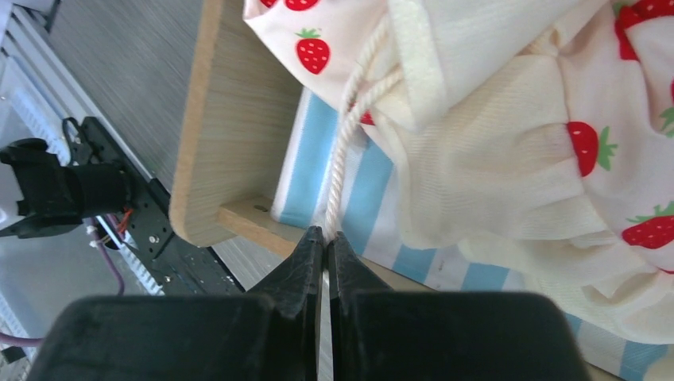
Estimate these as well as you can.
The camera is separated from the spot at x=561, y=224 by 11 centimeters.
In this image, the depth of the spot at x=421, y=90 is roughly 9 centimeters.
From the lens, the spot at x=452, y=264 is about 19 centimeters away.
The spot at x=230, y=90 lies at a distance from the spot at x=253, y=170 of about 6 centimeters.
The spot at x=218, y=143 is at a depth of 20 centimeters.
Of the spot at x=428, y=136 and the spot at x=253, y=170, the one in front from the camera's view is the spot at x=428, y=136.
The distance of the spot at x=421, y=90 from the spot at x=561, y=224 is about 7 centimeters.
